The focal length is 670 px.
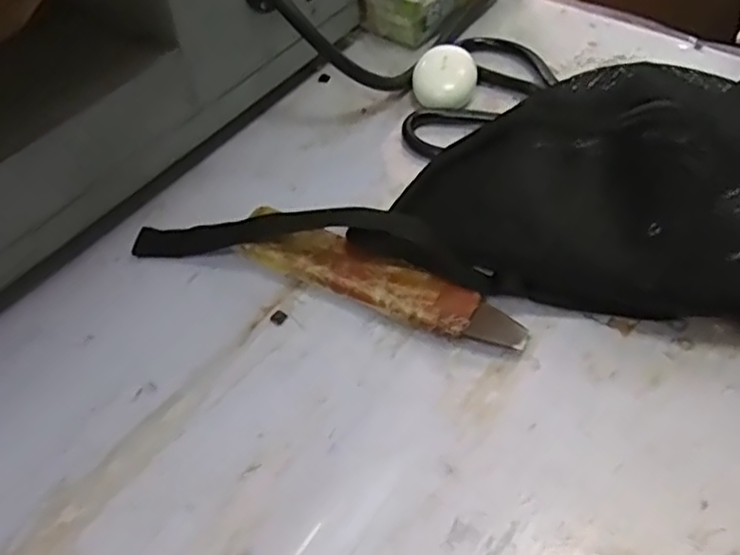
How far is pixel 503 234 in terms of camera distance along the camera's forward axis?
0.383 metres

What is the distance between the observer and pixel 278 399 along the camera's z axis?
35.3cm

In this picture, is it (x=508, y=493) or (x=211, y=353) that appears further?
(x=211, y=353)

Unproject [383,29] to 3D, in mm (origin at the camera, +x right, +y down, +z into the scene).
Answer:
(11, -205, 555)

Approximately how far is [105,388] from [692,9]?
1052mm

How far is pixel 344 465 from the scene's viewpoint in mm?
331

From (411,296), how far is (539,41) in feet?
0.955

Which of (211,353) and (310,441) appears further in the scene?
(211,353)

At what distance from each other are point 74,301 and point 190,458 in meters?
0.137

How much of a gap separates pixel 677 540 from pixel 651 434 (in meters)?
0.051

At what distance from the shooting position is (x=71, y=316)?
0.400 m

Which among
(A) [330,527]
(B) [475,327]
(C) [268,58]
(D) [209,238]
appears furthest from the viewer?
(C) [268,58]

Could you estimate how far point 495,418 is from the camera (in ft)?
1.123

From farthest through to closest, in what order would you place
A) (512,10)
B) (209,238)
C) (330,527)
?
1. (512,10)
2. (209,238)
3. (330,527)

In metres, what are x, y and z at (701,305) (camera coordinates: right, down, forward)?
(0.174, 0.014, 0.352)

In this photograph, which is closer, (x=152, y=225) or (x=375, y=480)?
(x=375, y=480)

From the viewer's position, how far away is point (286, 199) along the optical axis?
1.475 feet

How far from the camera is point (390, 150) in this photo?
47.8 cm

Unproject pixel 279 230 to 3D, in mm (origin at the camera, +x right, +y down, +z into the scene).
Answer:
(-54, -29, 403)

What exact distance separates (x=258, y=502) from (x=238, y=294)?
13.0cm

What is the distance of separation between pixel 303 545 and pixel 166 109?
0.289 meters

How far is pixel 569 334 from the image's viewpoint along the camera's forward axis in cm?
37.2

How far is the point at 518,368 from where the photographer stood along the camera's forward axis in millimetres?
359
